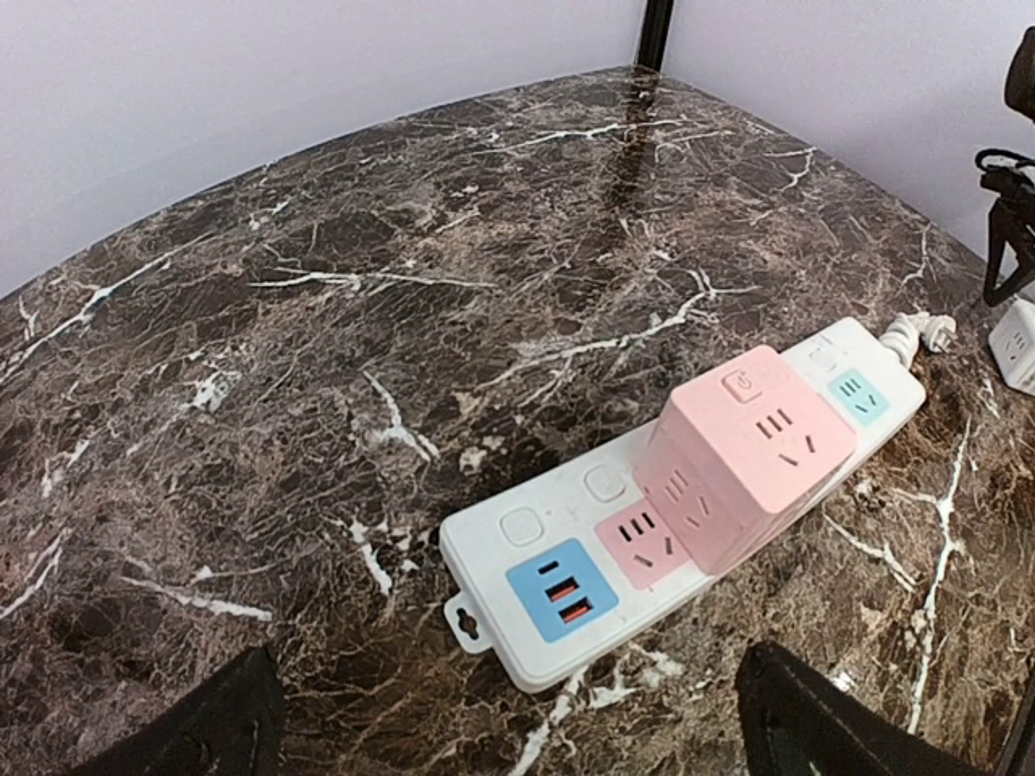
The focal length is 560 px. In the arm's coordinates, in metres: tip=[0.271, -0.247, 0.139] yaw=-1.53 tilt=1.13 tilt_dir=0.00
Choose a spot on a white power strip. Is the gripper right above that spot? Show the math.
White power strip: at (523, 542)
Where the gripper would land: (490, 738)
Offset right in the picture ~ 0.012 m
Offset up in the picture ~ 0.076 m
Picture right, in the arm's axes = (cos(yaw), sin(yaw)) = (cos(-1.53), sin(-1.53)) = (0.041, -0.999)
Picture up, in the arm's axes = (-sin(yaw), cos(yaw)) = (0.999, 0.041)
Move = offset right * picture right + offset up * picture up = 0.012 * (0.041, -0.999) + 0.076 * (0.999, 0.041) = (0.076, -0.009) m
Goal = tip + move = (0.271, -0.247) + (0.076, -0.009) = (0.347, -0.256) m
Distance to move = sqrt(0.076**2 + (-0.009)**2) = 0.077 m
Lined up (within 0.02 m)? 0.077 >= 0.02, so no
